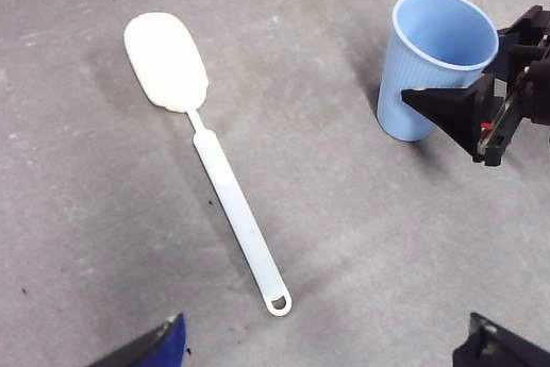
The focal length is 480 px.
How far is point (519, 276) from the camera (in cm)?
41.3
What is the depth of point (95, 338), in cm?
33.6
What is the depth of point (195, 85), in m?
0.401
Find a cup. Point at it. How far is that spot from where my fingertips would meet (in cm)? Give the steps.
Where the fingertips would meet: pixel (325, 331), depth: about 13.3 cm
Cup: pixel (442, 38), depth: about 41.3 cm
Forward = object depth - fingertip depth = 41.3 - 13.3 = 28.0 cm
Right of the fingertips: about 9.9 cm
Down from the fingertips: about -19.3 cm
Straight-line distance = sqrt(forward^2 + right^2 + down^2) = sqrt(28.0^2 + 9.9^2 + (-19.3)^2) = 35.4 cm
